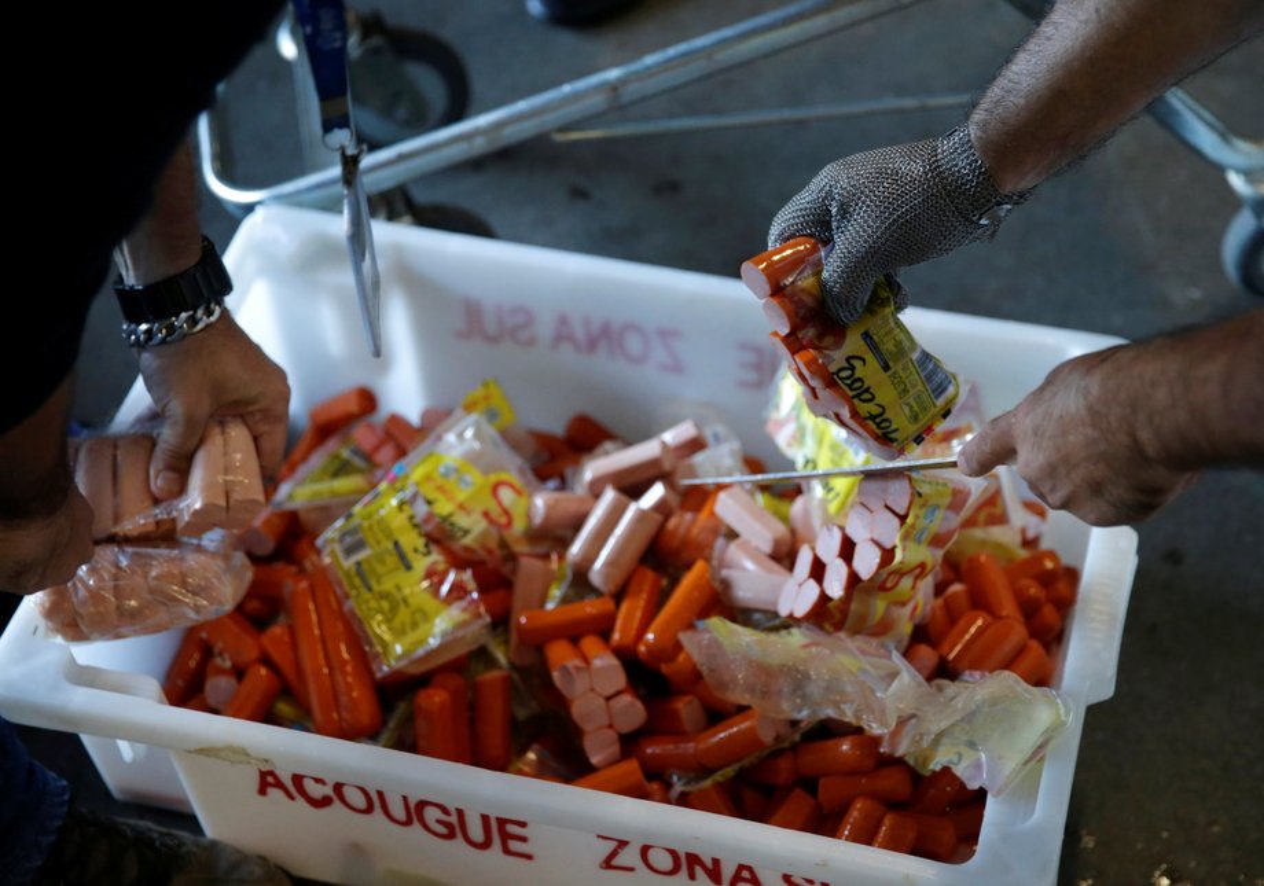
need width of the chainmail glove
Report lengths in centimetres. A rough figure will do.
Width-wise, the chainmail glove comes in at 10 cm.
